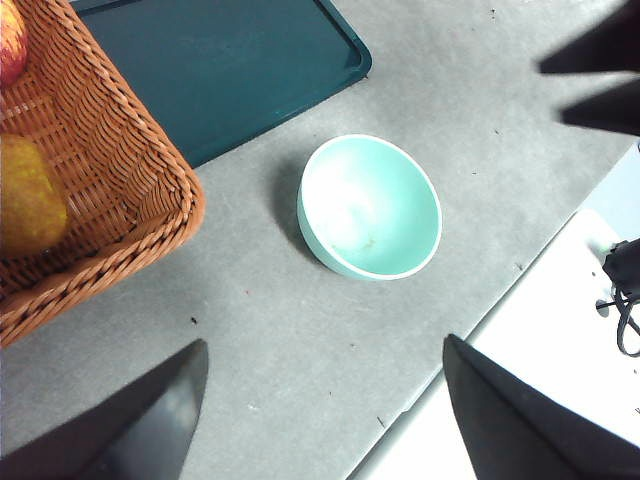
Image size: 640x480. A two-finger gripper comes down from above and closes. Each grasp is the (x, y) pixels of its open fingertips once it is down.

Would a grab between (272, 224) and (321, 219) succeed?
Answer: Yes

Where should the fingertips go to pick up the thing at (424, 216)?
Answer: [[292, 147], [337, 182]]

